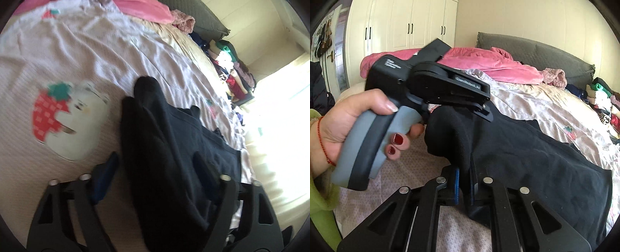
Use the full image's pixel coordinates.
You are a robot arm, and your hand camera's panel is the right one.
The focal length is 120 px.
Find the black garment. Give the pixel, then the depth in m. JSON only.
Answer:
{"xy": [532, 155], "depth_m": 0.165}

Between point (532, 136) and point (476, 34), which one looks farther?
point (476, 34)

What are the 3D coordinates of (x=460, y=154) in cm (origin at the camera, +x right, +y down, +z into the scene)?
(-0.3, 2.3, 10.2)

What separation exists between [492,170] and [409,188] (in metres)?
0.103

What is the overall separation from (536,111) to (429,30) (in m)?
2.491

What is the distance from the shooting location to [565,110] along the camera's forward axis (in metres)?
0.373

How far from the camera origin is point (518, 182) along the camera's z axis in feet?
0.406

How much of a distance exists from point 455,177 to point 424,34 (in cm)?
255.1

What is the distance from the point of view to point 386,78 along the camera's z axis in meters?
0.076

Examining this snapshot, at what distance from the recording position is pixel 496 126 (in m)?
0.209

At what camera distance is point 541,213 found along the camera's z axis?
0.137 ft

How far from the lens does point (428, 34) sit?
175.5cm

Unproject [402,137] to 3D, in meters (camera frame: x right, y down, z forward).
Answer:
(-0.060, 0.010, 0.104)

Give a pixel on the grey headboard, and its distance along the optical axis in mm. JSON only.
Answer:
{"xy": [542, 52], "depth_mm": 1274}

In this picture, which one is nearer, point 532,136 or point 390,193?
point 390,193

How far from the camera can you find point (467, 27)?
1936mm

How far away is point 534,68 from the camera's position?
89.6cm

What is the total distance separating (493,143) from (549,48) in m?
2.087

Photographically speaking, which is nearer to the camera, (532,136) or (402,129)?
(402,129)

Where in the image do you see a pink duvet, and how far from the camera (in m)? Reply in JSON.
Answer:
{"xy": [484, 62], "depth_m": 0.723}
